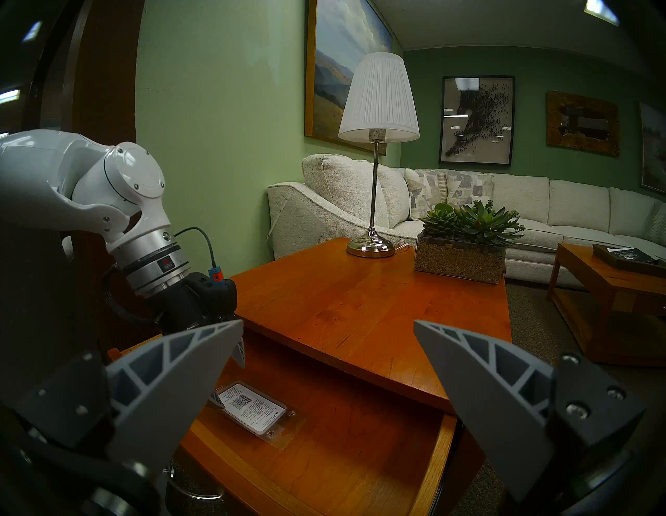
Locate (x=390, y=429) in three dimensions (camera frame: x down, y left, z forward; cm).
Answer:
(23.8, -8.4, 32.3)

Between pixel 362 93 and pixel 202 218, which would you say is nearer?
pixel 362 93

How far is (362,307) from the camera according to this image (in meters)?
0.455

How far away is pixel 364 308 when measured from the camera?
17.60 inches

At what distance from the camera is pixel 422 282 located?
566mm

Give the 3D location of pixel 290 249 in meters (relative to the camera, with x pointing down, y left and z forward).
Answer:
(-0.029, 0.173, 1.149)

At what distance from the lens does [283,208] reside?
1.121m

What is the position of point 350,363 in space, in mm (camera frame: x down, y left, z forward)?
(136, -27, 314)

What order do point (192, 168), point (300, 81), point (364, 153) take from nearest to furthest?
point (192, 168)
point (300, 81)
point (364, 153)

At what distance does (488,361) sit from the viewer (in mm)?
69

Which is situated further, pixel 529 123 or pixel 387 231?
pixel 529 123

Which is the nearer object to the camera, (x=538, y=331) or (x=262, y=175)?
(x=262, y=175)

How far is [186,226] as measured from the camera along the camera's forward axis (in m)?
0.846

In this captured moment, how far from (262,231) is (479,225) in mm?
903

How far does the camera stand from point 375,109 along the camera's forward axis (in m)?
0.600

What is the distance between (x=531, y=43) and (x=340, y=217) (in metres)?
3.251

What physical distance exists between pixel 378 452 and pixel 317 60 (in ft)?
5.318

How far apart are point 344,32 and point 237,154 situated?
1.228 m

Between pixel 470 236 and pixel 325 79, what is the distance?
50.74 inches

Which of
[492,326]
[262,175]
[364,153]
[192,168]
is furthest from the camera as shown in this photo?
[364,153]

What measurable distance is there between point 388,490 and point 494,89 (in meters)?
3.561

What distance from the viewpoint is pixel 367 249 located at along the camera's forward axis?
741 mm

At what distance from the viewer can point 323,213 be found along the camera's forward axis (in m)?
1.039
